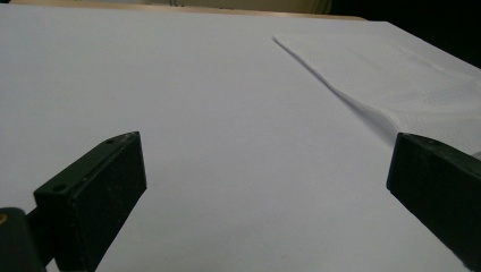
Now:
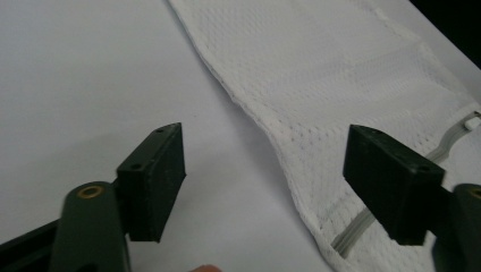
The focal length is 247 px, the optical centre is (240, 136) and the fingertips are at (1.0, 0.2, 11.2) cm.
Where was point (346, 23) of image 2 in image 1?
[413, 73]
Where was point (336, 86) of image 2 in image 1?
[416, 106]
